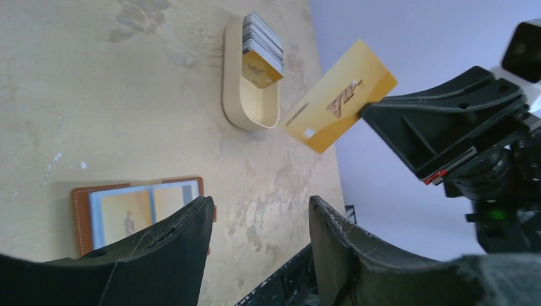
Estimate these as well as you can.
left/right shift for the gold card located at (338, 95): 6 cm to the right.
the gold card located at (338, 95) approach depth from fingertips: 9 cm.
